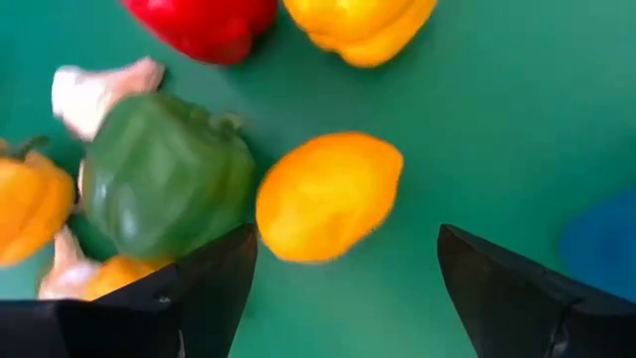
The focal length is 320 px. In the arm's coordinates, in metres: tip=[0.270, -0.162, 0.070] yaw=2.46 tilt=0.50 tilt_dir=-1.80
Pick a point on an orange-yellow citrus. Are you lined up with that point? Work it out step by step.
Orange-yellow citrus: at (328, 195)
Where the gripper would land: (360, 233)
Error right in the picture ≈ -0.012 m
Error up in the picture ≈ 0.016 m
Picture right, in the arm's axes = (cos(yaw), sin(yaw)) = (cos(2.46), sin(2.46)) = (-0.777, 0.630)
Picture up, in the arm's axes = (-sin(yaw), cos(yaw)) = (-0.630, -0.777)
Move = error right * picture right + error up * picture up = -0.012 * (-0.777, 0.630) + 0.016 * (-0.630, -0.777) = (-0.001, -0.020) m
Goal = tip + move = (0.270, -0.162) + (-0.001, -0.020) = (0.269, -0.182) m
Length of the move = sqrt((-0.001)^2 + (-0.020)^2) = 0.02002 m
Lined up (within 0.02 m)? 0.02002 >= 0.02, so no
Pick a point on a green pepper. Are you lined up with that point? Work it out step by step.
Green pepper: at (164, 173)
Where the gripper would land: (360, 233)
Error right in the picture ≈ -0.086 m
Error up in the picture ≈ 0.027 m
Picture right, in the arm's axes = (cos(yaw), sin(yaw)) = (cos(2.46), sin(2.46)) = (-0.777, 0.630)
Picture up, in the arm's axes = (-sin(yaw), cos(yaw)) = (-0.630, -0.777)
Move = error right * picture right + error up * picture up = -0.086 * (-0.777, 0.630) + 0.027 * (-0.630, -0.777) = (0.050, -0.075) m
Goal = tip + move = (0.270, -0.162) + (0.050, -0.075) = (0.320, -0.237) m
Length of the move = sqrt(0.050^2 + (-0.075)^2) = 0.090 m
Lined up (within 0.02 m)? 0.090 >= 0.02, so no
